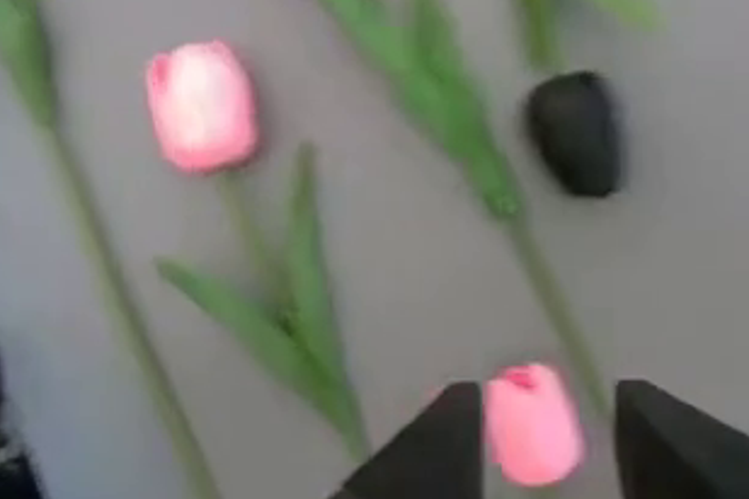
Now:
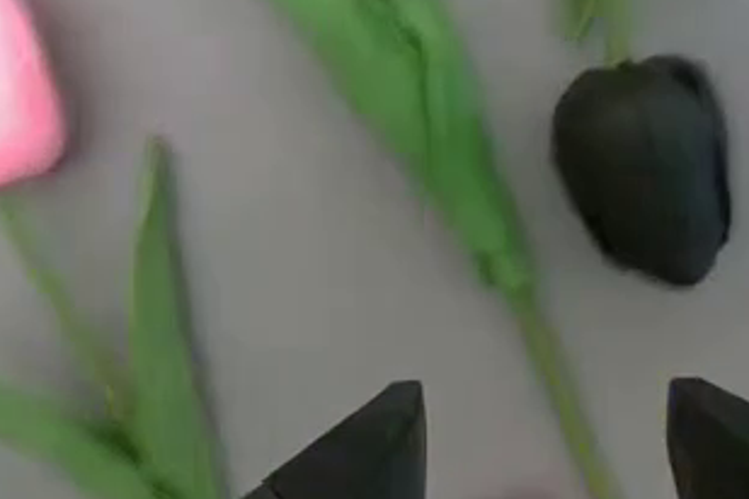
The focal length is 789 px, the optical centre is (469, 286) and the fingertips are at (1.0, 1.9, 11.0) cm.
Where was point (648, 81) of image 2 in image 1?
[566, 81]
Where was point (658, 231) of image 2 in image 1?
[581, 162]
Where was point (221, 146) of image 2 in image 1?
[342, 145]
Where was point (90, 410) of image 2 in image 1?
[268, 304]
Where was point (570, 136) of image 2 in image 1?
[529, 116]
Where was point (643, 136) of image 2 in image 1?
[567, 110]
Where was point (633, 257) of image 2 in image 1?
[577, 184]
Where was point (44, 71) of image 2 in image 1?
[252, 106]
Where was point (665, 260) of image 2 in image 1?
[588, 179]
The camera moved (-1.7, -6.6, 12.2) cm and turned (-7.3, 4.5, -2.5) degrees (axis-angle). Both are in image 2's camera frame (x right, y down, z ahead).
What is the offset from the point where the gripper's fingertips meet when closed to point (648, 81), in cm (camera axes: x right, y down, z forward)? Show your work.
In image 1: (566, 81)
Lens distortion: small
Corrected for the turn = (566, 81) rotated by (7.3, -4.5, 2.5) degrees = (518, -25)
Parallax in x = 518 - 648 = -130 px
Pixels from centre = 518 - 469 = 49 px
Depth = (focal length * move right - pixels from centre * move ahead) / parallax = (789 * (-1.7) - 49 * 12.2) / (-130) = (-1341.3 - 597.8) / (-130) = -1939.1 / (-130) = 14.9 cm
Right of the camera = (x - centre x) * depth / focal length = (648 - 469) * 14.9 / 789 = 3.4 cm
Down from the camera = (y - centre y) * depth / focal length = (81 - 286) * 14.9 / 789 = -3.9 cm
Offset = (right, down, depth) - fingertips = (3.4, -3.9, 14.9) - (1.0, 1.9, 11.0) = (2.4, -5.8, 3.9) cm
Between the fingers? no
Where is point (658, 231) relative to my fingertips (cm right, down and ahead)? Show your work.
In image 1: (581, 162)
Lens distortion: small
Corrected for the turn = (581, 162) rotated by (7.3, -4.5, 2.5) degrees = (528, 62)
Parallax in y = 62 - 231 = -169 px
Pixels from centre = 62 - 286 = -224 px
Depth = (focal length * move down - pixels from centre * move ahead) / parallax = (789 * (-6.6) - (-224) * 12.2) / (-169) = (-5207.4 - (-2732.8)) / (-169) = -2474.6 / (-169) = 14.6 cm
Right of the camera = (x - centre x) * depth / focal length = (658 - 469) * 14.6 / 789 = 3.5 cm
Down from the camera = (y - centre y) * depth / focal length = (231 - 286) * 14.6 / 789 = -1.0 cm
Offset = (right, down, depth) - fingertips = (3.5, -1.0, 14.6) - (1.0, 1.9, 11.0) = (2.5, -2.9, 3.6) cm
Between the fingers? no
